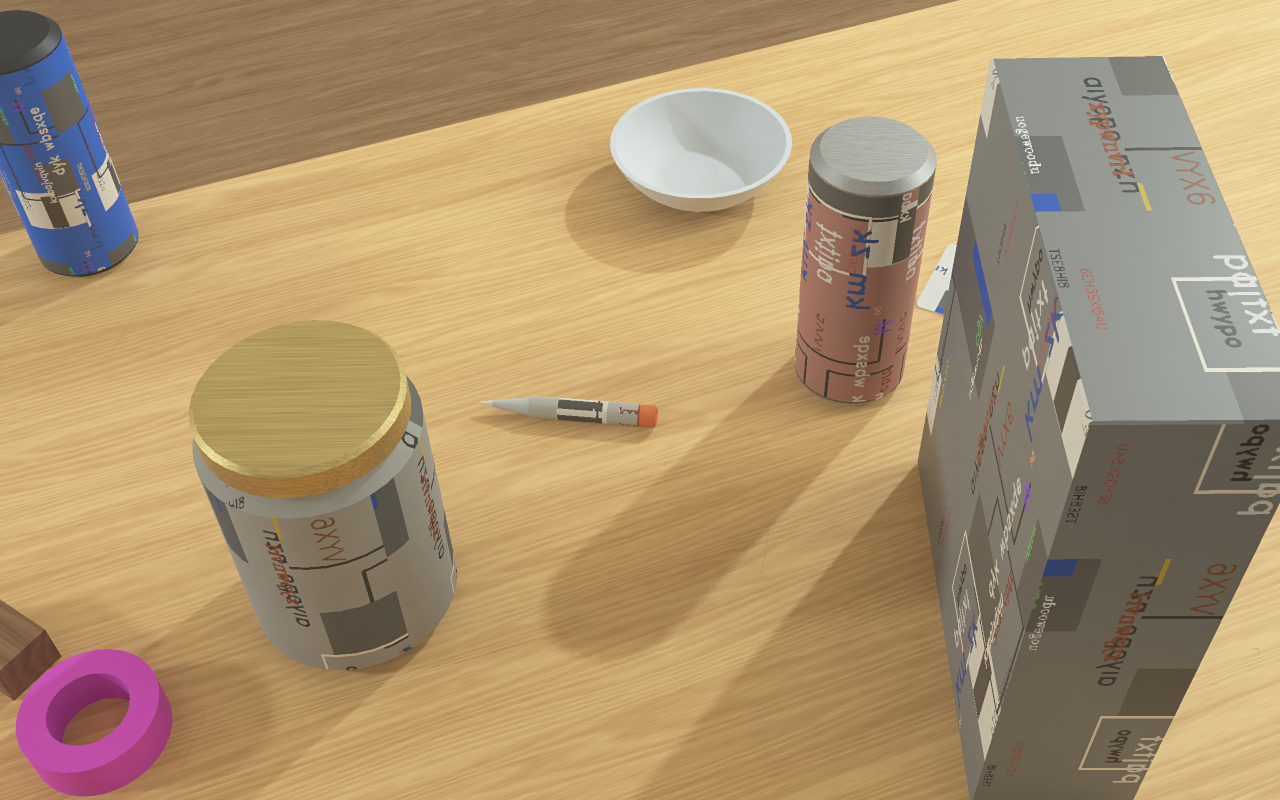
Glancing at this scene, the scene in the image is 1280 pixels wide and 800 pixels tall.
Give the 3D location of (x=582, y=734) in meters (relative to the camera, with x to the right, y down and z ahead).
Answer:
(-0.023, 0.132, 0.547)

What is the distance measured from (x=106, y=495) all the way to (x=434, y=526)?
0.188 metres

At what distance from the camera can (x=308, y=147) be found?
7.667 feet

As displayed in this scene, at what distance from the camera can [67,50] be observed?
2.205 feet

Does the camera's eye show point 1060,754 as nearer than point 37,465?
Yes

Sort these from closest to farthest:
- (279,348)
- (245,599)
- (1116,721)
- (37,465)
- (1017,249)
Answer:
(1017,249)
(1116,721)
(279,348)
(245,599)
(37,465)

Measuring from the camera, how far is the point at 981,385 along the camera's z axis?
497 millimetres

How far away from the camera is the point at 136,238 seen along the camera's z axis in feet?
2.471

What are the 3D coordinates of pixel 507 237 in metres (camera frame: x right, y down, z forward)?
(-0.072, -0.089, 0.754)

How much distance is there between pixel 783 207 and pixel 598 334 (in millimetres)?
140

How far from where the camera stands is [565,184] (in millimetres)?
784

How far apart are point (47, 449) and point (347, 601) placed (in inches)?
8.65

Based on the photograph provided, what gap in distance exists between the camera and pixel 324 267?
29.20 inches

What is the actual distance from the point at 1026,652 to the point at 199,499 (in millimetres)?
380

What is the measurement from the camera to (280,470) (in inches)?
18.86

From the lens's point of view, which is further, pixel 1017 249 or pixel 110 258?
pixel 110 258

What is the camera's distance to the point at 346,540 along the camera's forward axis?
50.5cm
